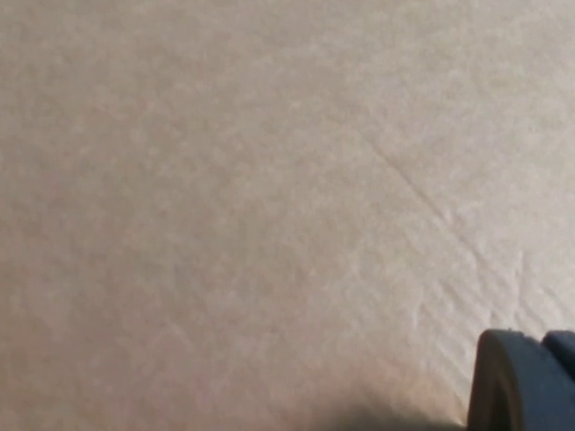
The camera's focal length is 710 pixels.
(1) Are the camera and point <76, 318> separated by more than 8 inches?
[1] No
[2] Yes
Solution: 1
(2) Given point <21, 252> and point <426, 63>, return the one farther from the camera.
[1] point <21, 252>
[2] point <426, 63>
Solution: 2
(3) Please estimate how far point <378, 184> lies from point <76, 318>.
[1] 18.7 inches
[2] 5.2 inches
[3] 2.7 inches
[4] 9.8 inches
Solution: 3
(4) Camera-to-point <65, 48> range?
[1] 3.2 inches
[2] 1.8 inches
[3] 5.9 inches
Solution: 3
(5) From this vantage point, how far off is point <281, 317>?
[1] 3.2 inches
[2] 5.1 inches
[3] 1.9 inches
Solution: 2
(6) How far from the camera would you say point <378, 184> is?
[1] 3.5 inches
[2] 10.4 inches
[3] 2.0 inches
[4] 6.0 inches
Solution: 4
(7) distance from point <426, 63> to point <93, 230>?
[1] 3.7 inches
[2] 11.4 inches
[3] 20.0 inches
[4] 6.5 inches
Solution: 1
